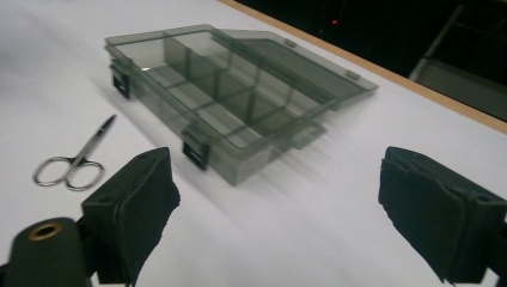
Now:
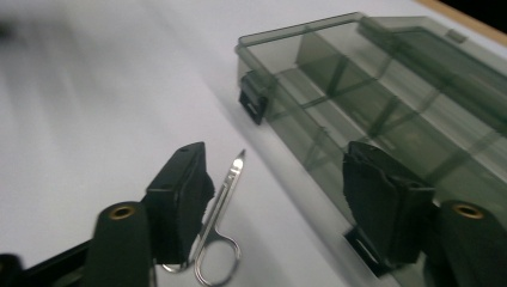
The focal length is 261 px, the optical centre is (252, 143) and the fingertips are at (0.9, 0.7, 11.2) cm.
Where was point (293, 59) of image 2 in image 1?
[160, 57]
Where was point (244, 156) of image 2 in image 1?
[114, 118]
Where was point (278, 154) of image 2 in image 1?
[143, 117]
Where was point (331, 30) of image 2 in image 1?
[187, 37]
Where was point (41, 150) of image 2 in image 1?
out of view
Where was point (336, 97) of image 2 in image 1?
[195, 81]
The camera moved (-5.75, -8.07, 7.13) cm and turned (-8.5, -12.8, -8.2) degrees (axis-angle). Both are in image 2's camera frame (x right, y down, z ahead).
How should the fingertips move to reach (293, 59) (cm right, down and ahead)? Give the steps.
Match in image 1: (160, 57)
Lens distortion: small
With the camera's turn undone = (160, 57) rotated by (8.5, 12.8, 8.2) degrees = (234, 8)
Parallax in x = 234 - 293 = -59 px
Pixels from centre = 234 - 252 = -18 px
Depth = (focal length * move right - pixels from centre * move ahead) / parallax = (261 * (-5.75) - (-18) * 7.13) / (-59) = (-1500.75 - (-128.34)) / (-59) = -1372.41 / (-59) = 23.3 cm
Right of the camera = (x - centre x) * depth / focal length = (293 - 252) * 23.3 / 261 = 3.7 cm
Down from the camera = (y - centre y) * depth / focal length = (59 - 143) * 23.3 / 261 = -7.5 cm
From the fingertips = (right, down, depth) - fingertips = (3.7, -7.5, 23.3) - (0.9, 0.7, 11.2) = (2.8, -8.2, 12.1) cm
Between the fingers? no
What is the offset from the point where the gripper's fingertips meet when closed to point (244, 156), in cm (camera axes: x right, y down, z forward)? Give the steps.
Match in image 1: (114, 118)
Lens distortion: small
With the camera's turn undone = (114, 118) rotated by (8.5, 12.8, 8.2) degrees = (186, 67)
Parallax in y = 67 - 156 = -89 px
Pixels from centre = 67 - 143 = -76 px
Depth = (focal length * move down - pixels from centre * move ahead) / parallax = (261 * (-8.07) - (-76) * 7.13) / (-89) = (-2106.27 - (-541.88)) / (-89) = -1564.39 / (-89) = 17.6 cm
Right of the camera = (x - centre x) * depth / focal length = (244 - 252) * 17.6 / 261 = -0.5 cm
Down from the camera = (y - centre y) * depth / focal length = (156 - 143) * 17.6 / 261 = 0.9 cm
From the fingertips = (right, down, depth) - fingertips = (-0.5, 0.9, 17.6) - (0.9, 0.7, 11.2) = (-1.4, 0.2, 6.4) cm
Between the fingers? no
